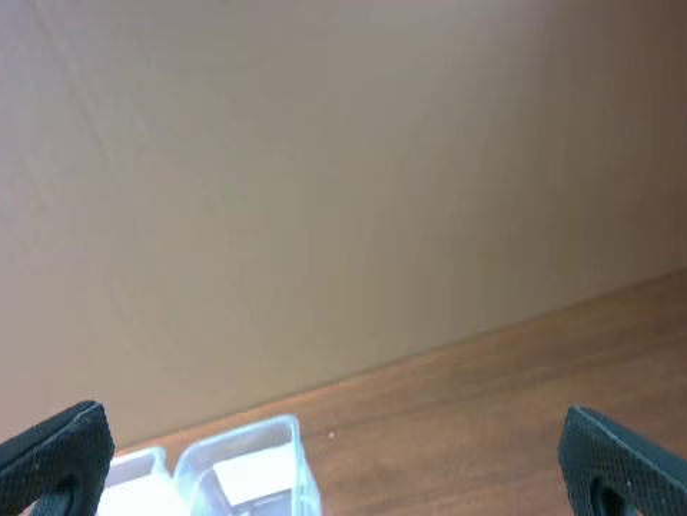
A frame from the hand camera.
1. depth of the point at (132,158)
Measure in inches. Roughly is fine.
approx. 21in
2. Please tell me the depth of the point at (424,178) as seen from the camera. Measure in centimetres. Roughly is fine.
approx. 59cm
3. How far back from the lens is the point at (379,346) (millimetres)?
approx. 673mm
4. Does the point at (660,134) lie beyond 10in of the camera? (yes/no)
yes
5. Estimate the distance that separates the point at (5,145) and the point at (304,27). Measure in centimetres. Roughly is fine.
approx. 37cm
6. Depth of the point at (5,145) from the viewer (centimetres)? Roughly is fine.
approx. 53cm
